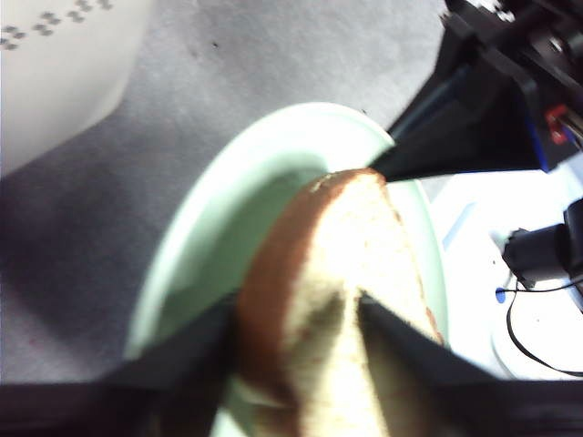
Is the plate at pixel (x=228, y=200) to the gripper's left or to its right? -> Left for the plate.
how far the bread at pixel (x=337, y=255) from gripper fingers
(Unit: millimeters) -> Around 23 mm, I'd say.
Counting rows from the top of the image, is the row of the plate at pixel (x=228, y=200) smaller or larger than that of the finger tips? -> The row number is smaller for the plate at pixel (x=228, y=200).
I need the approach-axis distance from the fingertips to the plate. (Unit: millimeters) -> The plate: 23 mm.
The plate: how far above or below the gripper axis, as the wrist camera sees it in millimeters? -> 27 mm up.
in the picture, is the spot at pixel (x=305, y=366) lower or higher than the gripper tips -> The spot at pixel (x=305, y=366) is lower in the picture.
